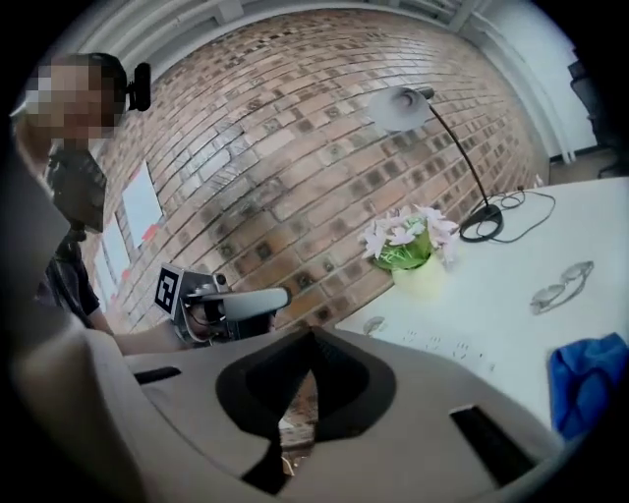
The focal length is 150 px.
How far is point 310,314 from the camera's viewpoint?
1.303 feet

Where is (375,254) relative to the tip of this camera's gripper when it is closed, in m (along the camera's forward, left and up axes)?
(0.197, -0.142, 0.042)

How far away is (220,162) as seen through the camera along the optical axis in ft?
1.159

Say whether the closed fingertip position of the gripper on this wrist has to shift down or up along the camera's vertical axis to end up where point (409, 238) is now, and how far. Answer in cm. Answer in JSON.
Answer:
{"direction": "up", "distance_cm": 7.7}

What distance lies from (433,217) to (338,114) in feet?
1.315

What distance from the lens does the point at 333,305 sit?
0.397 meters

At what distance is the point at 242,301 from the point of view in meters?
0.151

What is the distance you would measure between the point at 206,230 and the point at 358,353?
45.9 centimetres

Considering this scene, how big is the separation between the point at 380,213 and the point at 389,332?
0.298 metres

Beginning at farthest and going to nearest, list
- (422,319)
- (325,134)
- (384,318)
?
(325,134) > (384,318) > (422,319)

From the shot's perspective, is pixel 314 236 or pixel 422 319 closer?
pixel 422 319

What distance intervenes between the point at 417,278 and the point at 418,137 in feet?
1.552

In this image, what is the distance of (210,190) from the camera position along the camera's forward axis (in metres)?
0.359

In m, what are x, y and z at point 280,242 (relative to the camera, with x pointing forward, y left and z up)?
(0.379, 0.085, 0.021)

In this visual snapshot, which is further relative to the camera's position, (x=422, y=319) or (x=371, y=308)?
(x=371, y=308)

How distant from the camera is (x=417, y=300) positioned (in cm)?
28.7

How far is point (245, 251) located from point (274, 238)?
8.9 centimetres

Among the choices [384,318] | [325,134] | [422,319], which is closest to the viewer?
[422,319]

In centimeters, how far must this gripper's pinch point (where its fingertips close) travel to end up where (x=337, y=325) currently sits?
33.4

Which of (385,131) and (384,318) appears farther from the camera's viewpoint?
(385,131)

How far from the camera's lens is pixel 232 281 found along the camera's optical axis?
38.2cm

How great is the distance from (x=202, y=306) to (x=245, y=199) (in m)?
0.303

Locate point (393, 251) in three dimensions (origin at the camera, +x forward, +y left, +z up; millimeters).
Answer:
(293, -173, -2)

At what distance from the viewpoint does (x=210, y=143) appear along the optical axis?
346 millimetres

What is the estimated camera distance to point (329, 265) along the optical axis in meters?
0.388

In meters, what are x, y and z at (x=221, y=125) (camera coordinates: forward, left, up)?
(0.341, 0.292, 0.399)

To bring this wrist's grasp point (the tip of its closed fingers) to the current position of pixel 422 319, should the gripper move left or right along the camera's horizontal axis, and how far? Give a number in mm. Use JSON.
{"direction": "right", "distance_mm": 221}
